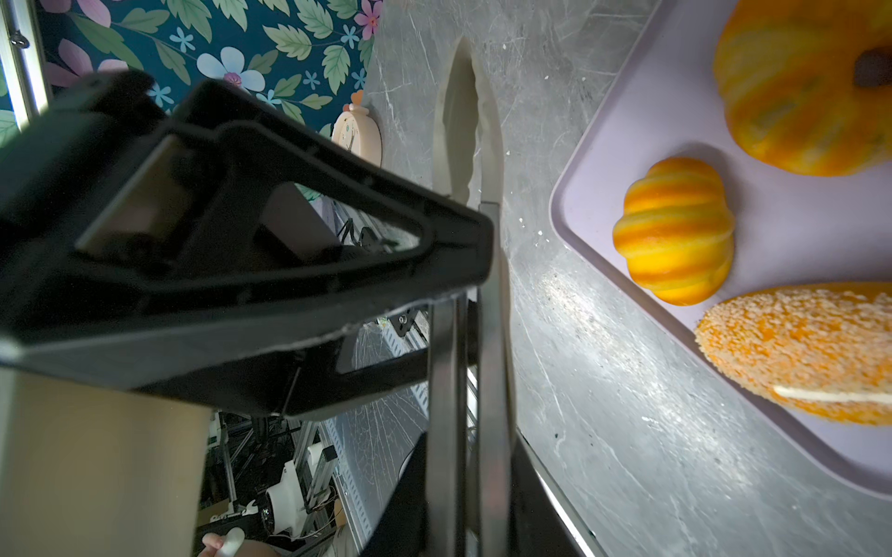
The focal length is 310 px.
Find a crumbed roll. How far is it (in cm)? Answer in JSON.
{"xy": [797, 356], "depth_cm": 15.3}
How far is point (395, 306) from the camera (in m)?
0.069
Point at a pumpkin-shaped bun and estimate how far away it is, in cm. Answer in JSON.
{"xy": [810, 96], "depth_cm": 15.3}
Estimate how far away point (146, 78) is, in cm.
7.7
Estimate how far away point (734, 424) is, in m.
0.215
